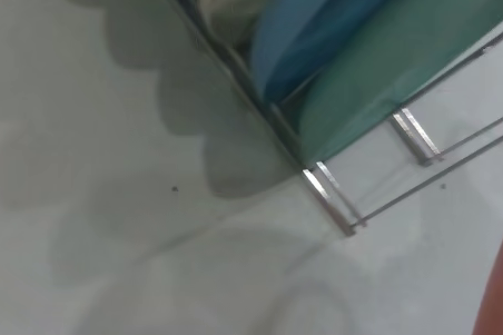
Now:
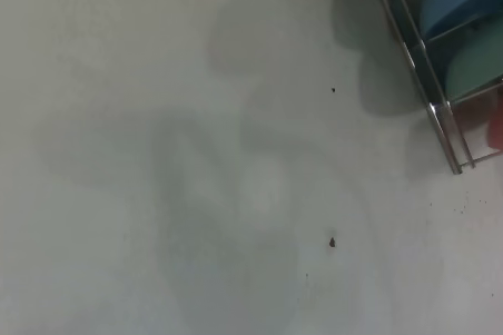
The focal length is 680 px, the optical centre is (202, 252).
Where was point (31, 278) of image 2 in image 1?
out of view
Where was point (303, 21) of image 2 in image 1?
[124, 120]
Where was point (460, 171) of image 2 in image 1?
[354, 232]
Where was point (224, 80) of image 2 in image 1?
[27, 213]
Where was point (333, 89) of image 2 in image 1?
[175, 184]
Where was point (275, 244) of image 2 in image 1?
out of view
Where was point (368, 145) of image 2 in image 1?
[231, 234]
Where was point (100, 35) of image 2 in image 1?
out of view
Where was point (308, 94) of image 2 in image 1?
[143, 198]
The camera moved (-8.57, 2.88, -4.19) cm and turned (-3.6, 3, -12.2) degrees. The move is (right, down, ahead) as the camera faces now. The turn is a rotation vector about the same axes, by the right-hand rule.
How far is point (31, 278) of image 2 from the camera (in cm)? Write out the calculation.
Match in image 1: out of view, so can't triangulate
Depth: about 23.6 cm
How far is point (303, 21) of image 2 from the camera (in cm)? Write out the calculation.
Match in image 1: (124, 120)
Lens distortion: small
Without the rotation = (124, 120) rotated by (3.6, -3, 12.2) degrees = (121, 57)
Shift in x = 121 - 303 = -182 px
Pixels from centre = 121 - 202 = -81 px
Depth = (focal length * move right - pixels from centre * move ahead) / shift = (680 * (-8.57) - (-81) * (-4.19)) / (-182) = (-5827.6 - 339.39) / (-182) = -6166.99 / (-182) = 33.9 cm
